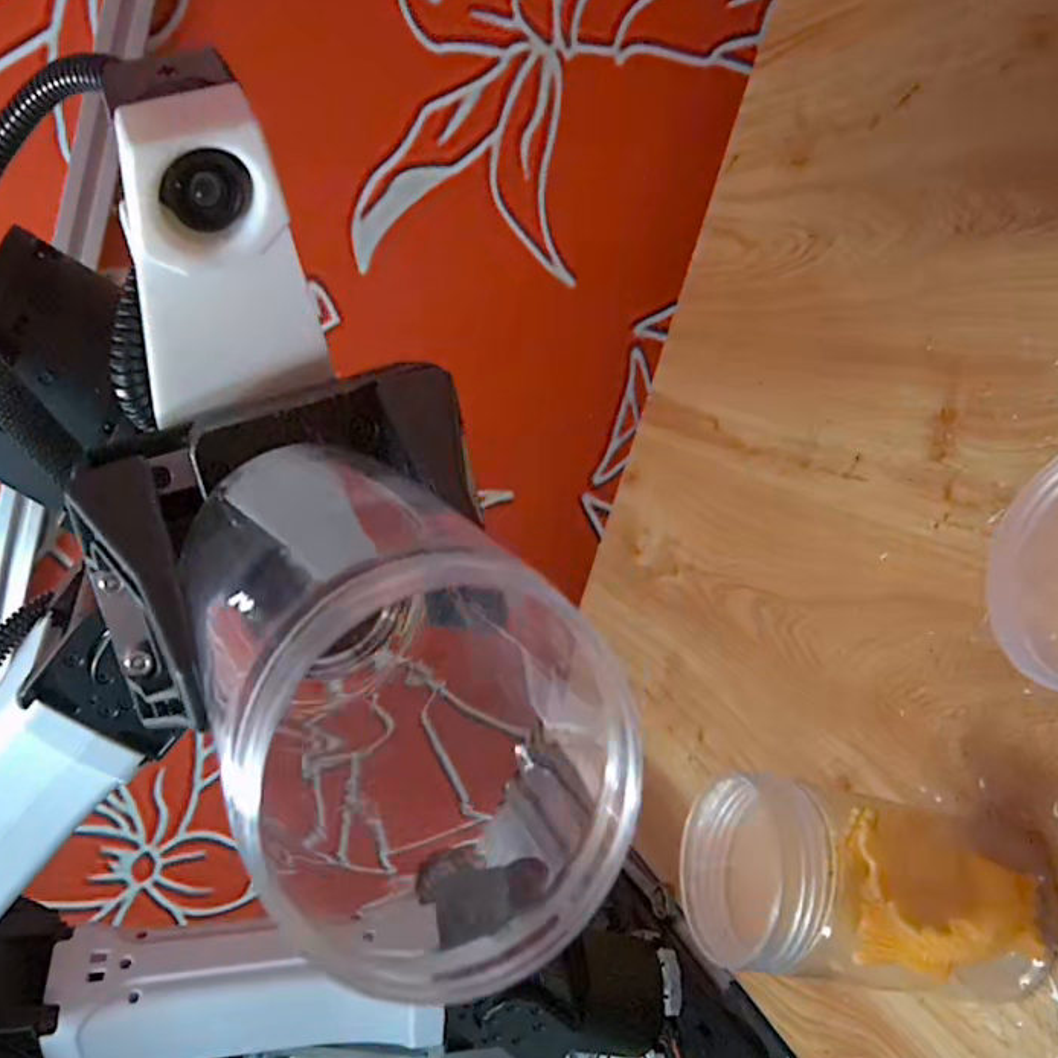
What is the longest measurement of the emptied jar at pixel 842,889, in centimetres?

14.2 centimeters

